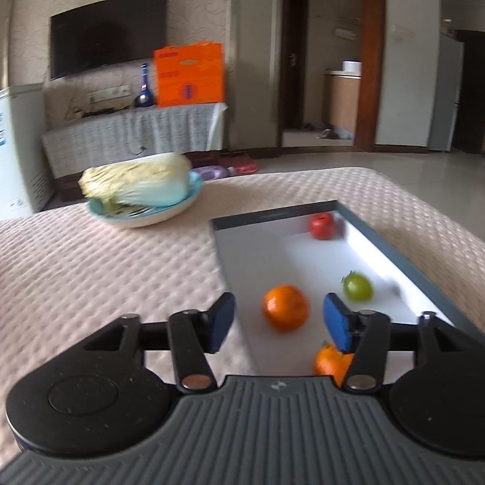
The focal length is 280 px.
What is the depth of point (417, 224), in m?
0.41
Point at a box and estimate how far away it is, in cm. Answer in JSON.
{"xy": [190, 73], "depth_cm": 136.8}
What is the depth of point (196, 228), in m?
0.38
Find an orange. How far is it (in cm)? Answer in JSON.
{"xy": [285, 307], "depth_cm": 21.7}
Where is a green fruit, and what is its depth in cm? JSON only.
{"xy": [358, 288], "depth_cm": 24.5}
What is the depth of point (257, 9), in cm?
157.1
